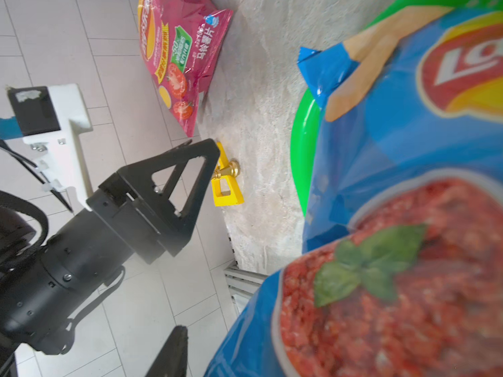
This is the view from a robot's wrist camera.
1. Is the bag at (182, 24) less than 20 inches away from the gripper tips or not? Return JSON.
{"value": true}
